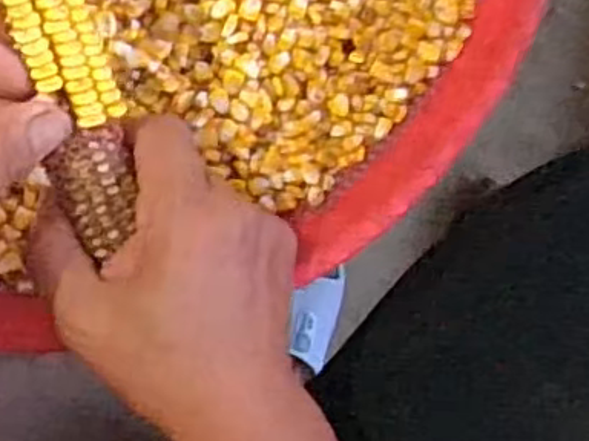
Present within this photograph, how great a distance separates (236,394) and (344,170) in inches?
5.70

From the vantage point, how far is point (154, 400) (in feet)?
1.018

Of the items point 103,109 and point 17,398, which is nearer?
point 103,109

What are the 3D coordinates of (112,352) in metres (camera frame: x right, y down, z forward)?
(-0.066, 0.048, 0.308)

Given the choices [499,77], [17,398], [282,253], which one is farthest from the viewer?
[17,398]

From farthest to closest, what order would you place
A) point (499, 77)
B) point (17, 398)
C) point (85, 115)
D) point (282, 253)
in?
point (17, 398)
point (499, 77)
point (282, 253)
point (85, 115)

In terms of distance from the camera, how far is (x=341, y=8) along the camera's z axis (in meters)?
0.417

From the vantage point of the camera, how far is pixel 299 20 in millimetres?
412

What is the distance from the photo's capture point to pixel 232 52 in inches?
16.06

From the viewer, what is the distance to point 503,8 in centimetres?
39.5

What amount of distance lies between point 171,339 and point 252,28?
171 millimetres

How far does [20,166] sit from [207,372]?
9.7cm

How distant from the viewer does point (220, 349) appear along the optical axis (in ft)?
1.007

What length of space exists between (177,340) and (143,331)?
0.042ft

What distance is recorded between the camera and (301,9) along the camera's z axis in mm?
410

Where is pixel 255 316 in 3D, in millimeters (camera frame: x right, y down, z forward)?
(-15, 36, 321)

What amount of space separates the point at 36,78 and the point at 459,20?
0.214 m

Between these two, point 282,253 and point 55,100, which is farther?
point 282,253

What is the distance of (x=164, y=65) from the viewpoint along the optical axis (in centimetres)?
40.4

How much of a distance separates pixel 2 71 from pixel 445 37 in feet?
0.704

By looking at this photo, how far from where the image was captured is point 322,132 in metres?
0.414

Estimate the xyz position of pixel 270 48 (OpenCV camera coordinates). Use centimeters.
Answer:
(-1.2, -8.1, 40.8)
